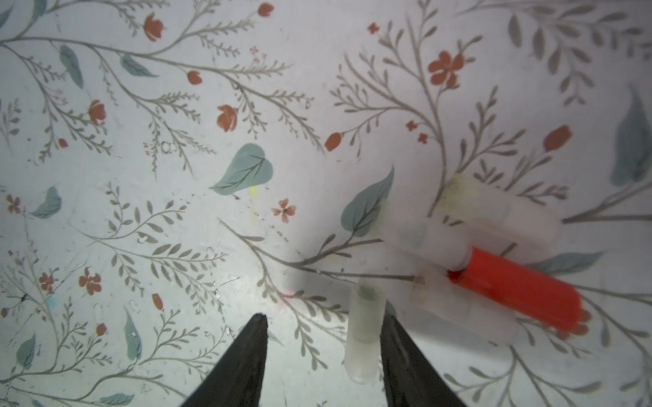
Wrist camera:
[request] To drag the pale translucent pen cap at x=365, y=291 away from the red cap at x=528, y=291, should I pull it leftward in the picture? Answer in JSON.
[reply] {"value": "yes"}
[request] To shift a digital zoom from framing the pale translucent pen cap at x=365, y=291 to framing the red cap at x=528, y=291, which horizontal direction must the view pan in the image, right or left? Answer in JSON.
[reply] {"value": "right"}
